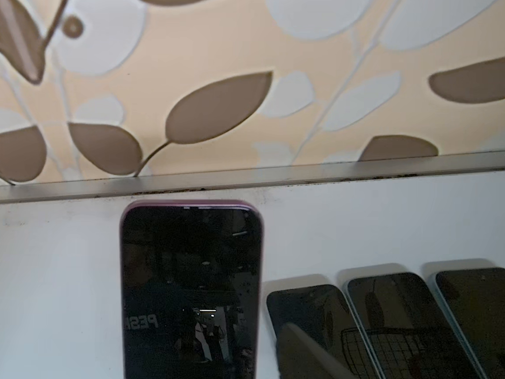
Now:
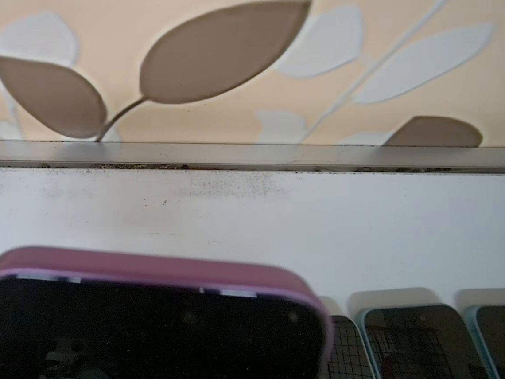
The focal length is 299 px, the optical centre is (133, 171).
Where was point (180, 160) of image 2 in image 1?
[199, 184]
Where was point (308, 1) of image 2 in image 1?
[270, 72]
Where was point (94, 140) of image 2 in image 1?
[133, 175]
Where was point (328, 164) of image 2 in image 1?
[315, 178]
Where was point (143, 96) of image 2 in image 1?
[168, 140]
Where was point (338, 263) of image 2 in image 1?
[327, 249]
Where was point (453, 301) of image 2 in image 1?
[419, 271]
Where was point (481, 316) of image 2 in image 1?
[439, 279]
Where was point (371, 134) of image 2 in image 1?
[345, 152]
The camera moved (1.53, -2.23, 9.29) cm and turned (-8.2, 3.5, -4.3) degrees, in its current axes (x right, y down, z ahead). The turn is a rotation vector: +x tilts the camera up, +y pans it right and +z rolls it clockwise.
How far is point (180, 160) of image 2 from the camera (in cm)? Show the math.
Same point in image 1: (199, 184)
Lens distortion: small
Without the rotation = (199, 184) rotated by (8.2, -3.5, 4.3) degrees = (181, 145)
Shift in y = 145 - 160 = -15 px
Pixels from centre = 145 - 171 = -26 px
Depth = (focal length * move down - pixels from centre * move ahead) / shift = (299 * (-2.23) - (-26) * 9.29) / (-15) = (-666.77 - (-241.54)) / (-15) = -425.23 / (-15) = 28.3 cm
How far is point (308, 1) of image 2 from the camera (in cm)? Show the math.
Same point in image 1: (270, 72)
Lens distortion: small, but non-square pixels can throw off triangulation
Depth by eye ~ 16.9 cm
